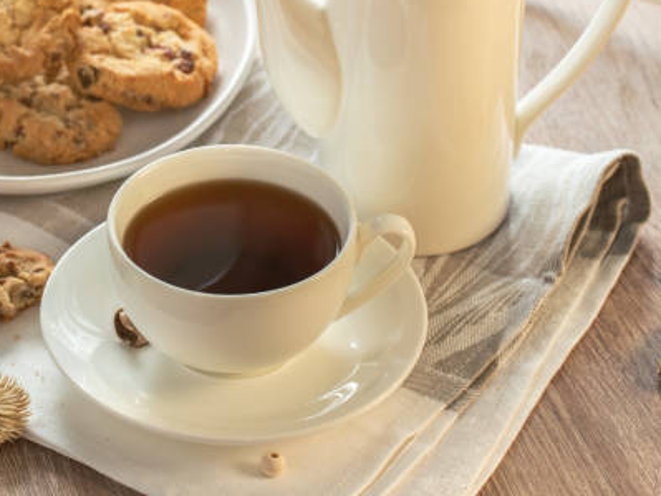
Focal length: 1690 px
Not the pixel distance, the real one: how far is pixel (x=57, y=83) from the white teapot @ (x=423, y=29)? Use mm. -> About 208mm, straight-line.
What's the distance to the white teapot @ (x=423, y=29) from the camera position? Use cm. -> The depth is 68.0cm.
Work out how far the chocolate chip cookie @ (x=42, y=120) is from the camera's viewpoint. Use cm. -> Approximately 79.2cm.
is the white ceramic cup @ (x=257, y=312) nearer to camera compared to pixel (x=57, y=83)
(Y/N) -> Y
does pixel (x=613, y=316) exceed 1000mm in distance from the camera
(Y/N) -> N
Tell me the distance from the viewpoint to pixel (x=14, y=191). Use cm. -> Approximately 77.1cm.
